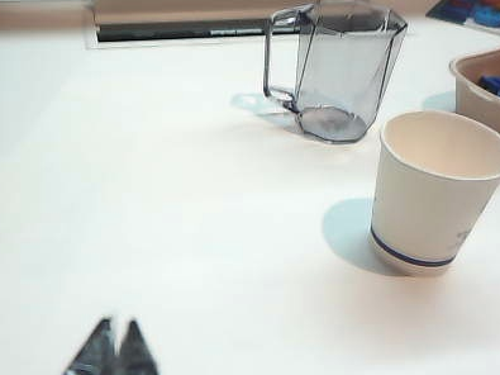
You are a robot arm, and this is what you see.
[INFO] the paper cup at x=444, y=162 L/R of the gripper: Right.
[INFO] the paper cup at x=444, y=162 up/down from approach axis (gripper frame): 13.2 cm down.
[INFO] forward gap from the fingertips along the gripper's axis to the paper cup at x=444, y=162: 25.1 cm.
